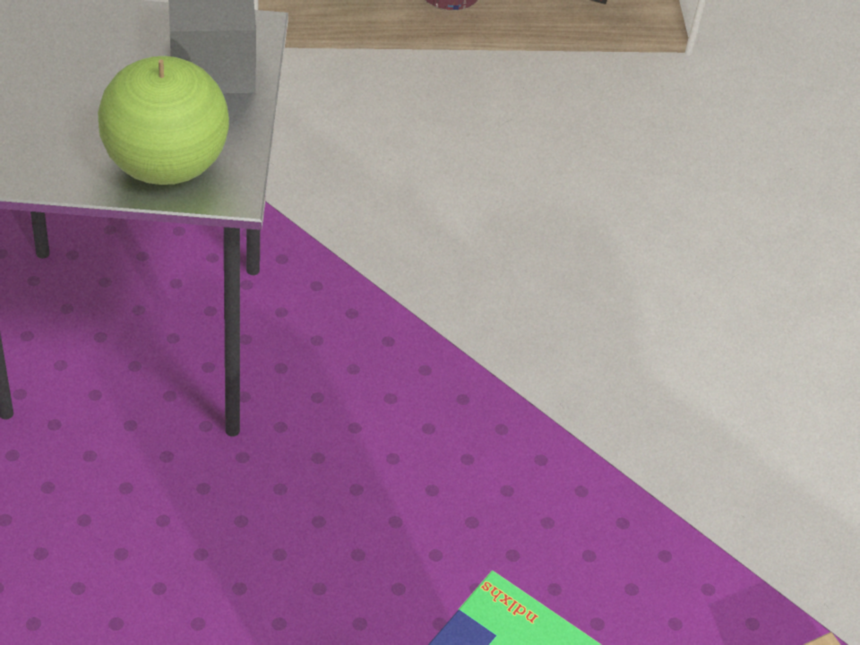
real distance the block near (217,39) to the surface at (535,640): 361 millimetres
farthest of the surface at (269,274) and the block near (217,39): The surface at (269,274)
the surface at (535,640)/the surface at (17,75) closer to camera: The surface at (535,640)
the surface at (33,227) camera distance: 1131 millimetres
the surface at (714,280) observed depth: 2100 millimetres
the surface at (669,343) rearward offset from the surface at (247,138): 1088 millimetres
